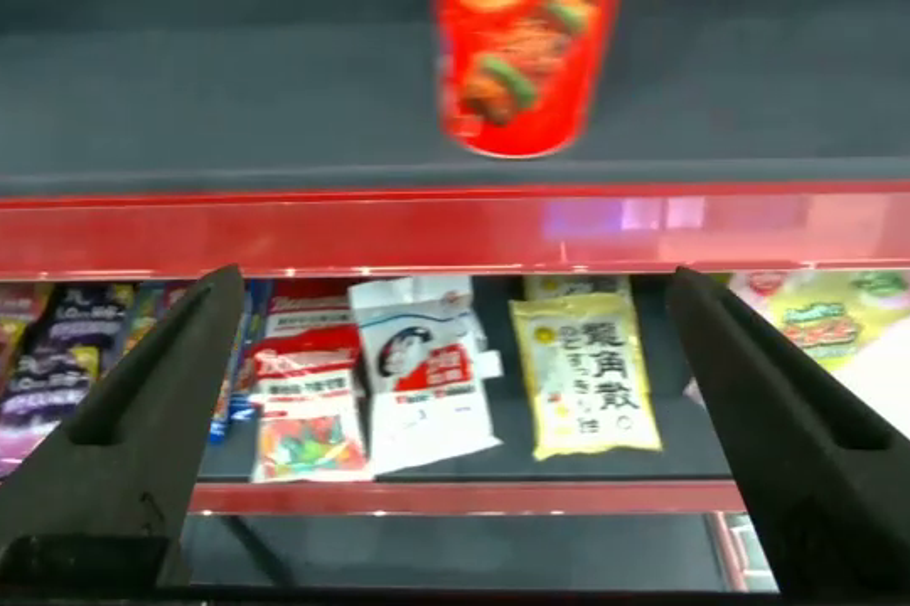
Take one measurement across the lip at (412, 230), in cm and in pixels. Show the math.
Real span: about 3.5 cm
Edge pixels: (412, 193), (413, 272)
Span in the image = sqrt((413 - 412)^2 + (272 - 193)^2) = 79 px
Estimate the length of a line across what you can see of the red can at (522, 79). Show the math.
Real span: about 6.3 cm
Edge pixels: (440, 79), (595, 79)
Span in the image = 595 - 440 = 155 px
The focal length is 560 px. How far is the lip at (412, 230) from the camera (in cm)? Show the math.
Depth = focal length * real span / span in the image = 560 * 3.5 / 79 = 24.8 cm
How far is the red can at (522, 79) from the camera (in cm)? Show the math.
Depth = focal length * real span / span in the image = 560 * 6.3 / 155 = 22.8 cm
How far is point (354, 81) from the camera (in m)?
0.29
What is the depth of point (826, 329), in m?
0.51
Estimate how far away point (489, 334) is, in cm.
66.0
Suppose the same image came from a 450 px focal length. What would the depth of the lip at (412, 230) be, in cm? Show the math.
Depth = focal length * real span / span in the image = 450 * 3.5 / 79 = 19.9 cm
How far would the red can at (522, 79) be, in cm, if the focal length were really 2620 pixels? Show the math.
Depth = focal length * real span / span in the image = 2620 * 6.3 / 155 = 106.5 cm
